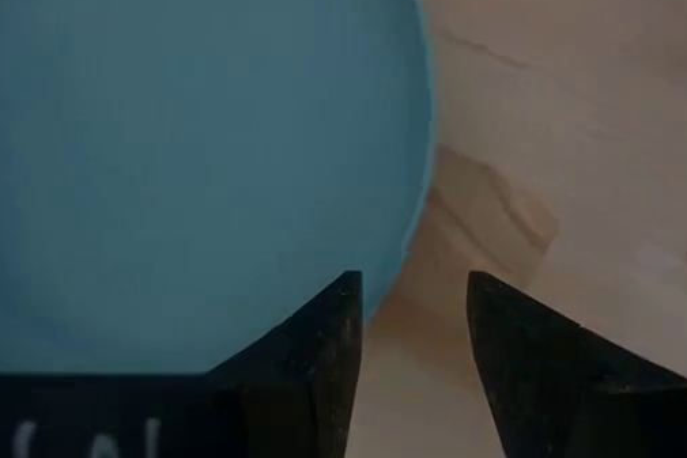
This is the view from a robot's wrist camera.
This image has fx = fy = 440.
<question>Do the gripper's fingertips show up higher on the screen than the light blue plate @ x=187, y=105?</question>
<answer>No.</answer>
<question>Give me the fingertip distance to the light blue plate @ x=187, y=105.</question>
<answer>That's about 9.0 cm.</answer>
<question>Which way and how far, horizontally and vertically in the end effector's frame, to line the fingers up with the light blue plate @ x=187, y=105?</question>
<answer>Go 7.0 cm left and 4.2 cm up.</answer>
